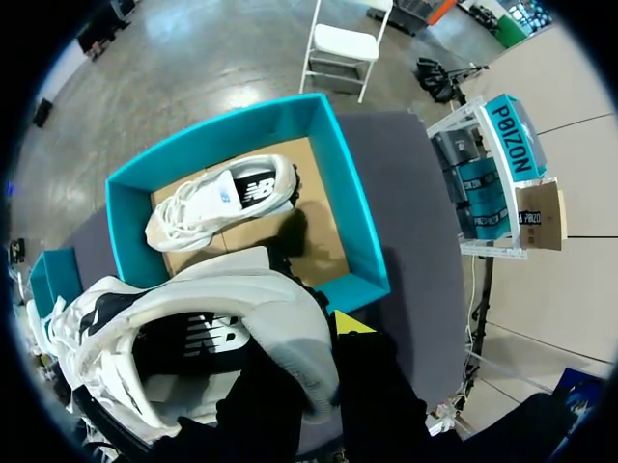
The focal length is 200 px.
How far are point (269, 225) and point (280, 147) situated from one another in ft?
0.500

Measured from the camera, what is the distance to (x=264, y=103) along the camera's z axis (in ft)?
0.731

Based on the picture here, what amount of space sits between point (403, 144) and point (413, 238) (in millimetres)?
224

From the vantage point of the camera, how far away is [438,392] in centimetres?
46.6

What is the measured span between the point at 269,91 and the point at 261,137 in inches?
45.61

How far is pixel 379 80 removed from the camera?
4.136 feet

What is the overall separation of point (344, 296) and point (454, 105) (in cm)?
229.3

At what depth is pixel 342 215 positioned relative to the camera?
13.07 inches

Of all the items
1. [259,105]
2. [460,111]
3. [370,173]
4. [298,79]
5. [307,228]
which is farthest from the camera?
[298,79]

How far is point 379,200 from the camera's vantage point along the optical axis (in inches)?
15.96

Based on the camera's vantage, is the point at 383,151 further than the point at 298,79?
No

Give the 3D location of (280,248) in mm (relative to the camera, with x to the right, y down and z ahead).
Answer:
(-76, 20, 363)

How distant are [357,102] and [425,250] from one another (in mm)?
1282

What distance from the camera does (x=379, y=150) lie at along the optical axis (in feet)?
1.334

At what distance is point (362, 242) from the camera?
0.285 metres

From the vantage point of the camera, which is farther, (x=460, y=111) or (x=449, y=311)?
(x=460, y=111)

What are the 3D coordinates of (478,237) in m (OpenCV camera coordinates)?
(0.938, 0.004, 0.962)

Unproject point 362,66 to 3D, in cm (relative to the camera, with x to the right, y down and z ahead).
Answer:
(33.4, -142.1, 121.9)

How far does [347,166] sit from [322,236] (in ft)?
0.522

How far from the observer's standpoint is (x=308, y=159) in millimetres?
371

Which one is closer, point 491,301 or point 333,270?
point 333,270

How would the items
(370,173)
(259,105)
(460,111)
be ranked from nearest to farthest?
(259,105), (370,173), (460,111)

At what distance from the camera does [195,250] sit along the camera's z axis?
1.083 ft
